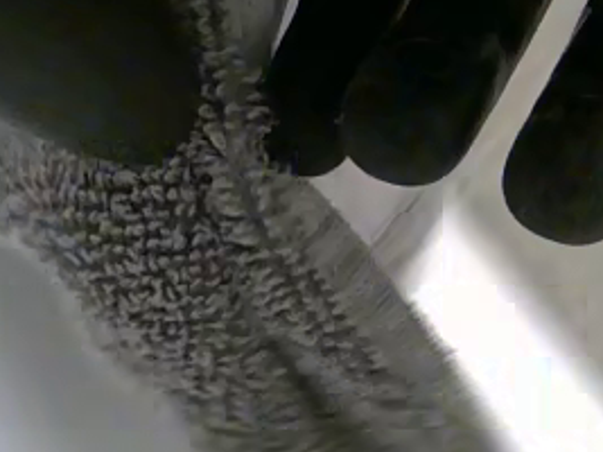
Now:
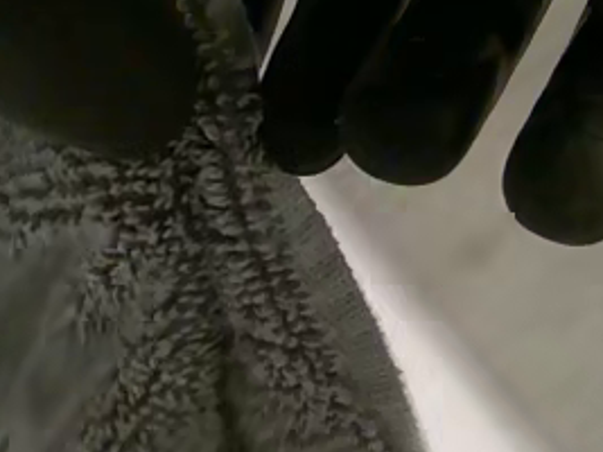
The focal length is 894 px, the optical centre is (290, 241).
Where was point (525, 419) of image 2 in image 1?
out of view
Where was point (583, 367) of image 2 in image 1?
out of view
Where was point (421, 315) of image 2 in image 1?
out of view
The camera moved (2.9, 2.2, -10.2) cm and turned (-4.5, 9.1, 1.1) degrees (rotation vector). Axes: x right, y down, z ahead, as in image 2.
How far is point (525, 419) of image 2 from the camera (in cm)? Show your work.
In image 1: out of view, so can't triangulate
Estimated depth ≈ 70.8 cm
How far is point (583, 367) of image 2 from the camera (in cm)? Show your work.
In image 1: out of view, so can't triangulate
Estimated depth ≈ 68.4 cm
